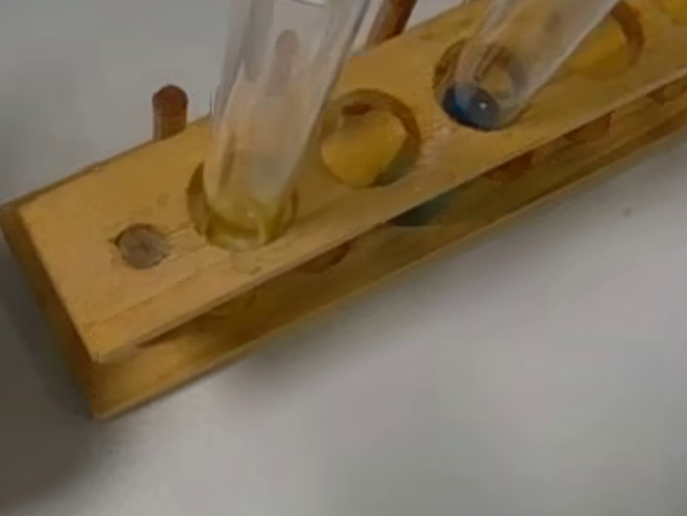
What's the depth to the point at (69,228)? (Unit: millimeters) 225 mm
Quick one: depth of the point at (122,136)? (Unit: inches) 12.8 in
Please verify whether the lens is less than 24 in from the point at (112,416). yes
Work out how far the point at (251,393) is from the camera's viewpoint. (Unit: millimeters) 310 mm
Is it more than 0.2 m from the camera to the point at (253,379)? yes
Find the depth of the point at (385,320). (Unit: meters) 0.323 m
